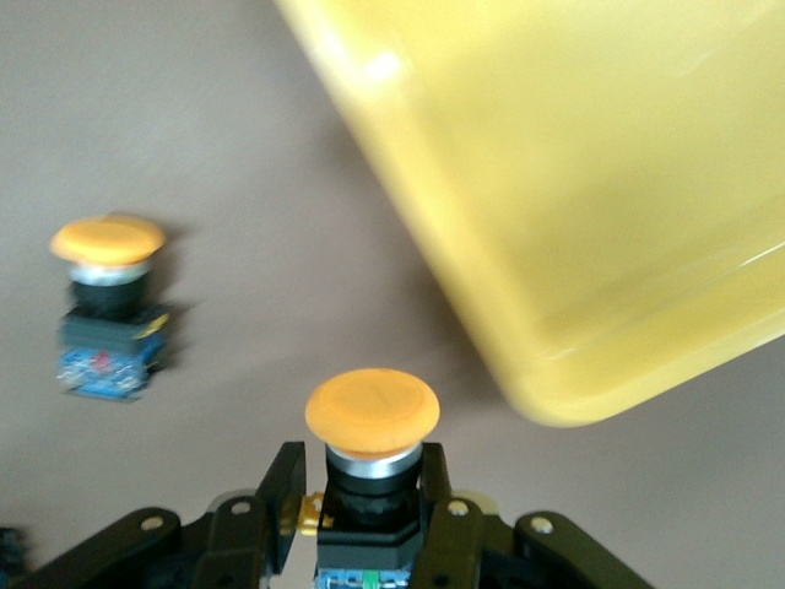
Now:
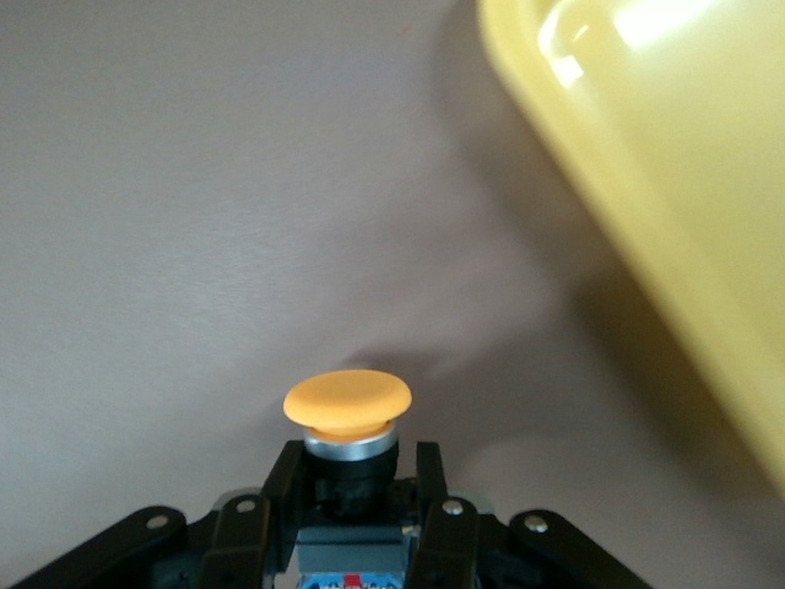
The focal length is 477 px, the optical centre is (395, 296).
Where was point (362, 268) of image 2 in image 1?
[195, 142]
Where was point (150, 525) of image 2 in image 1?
on the gripper
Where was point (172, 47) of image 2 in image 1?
out of view
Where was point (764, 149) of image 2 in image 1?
[539, 69]
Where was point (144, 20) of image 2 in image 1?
out of view
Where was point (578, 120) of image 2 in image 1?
[385, 24]
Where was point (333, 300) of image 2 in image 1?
[170, 169]
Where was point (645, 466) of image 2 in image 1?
[427, 325]
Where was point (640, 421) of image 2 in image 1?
[425, 290]
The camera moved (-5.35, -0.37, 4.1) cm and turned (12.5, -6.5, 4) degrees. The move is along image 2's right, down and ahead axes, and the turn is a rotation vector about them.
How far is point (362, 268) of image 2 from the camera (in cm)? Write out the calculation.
Same point in image 1: (195, 142)
Lens distortion: small
Without the rotation = (195, 142) rotated by (-12.5, 6.5, -4) degrees = (257, 266)
Shift in x = 257 - 362 = -105 px
Pixels from centre = 257 - 395 = -138 px
Depth = (focal length × move right - pixels from centre × move ahead) / shift = (477 × (-5.35) - (-138) × 4.1) / (-105) = (-2551.95 - (-565.8)) / (-105) = -1986.15 / (-105) = 18.9 cm
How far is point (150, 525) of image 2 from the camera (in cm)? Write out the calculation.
Same point in image 1: it moves with the camera, so can't triangulate
Depth by eye ≈ 10.6 cm
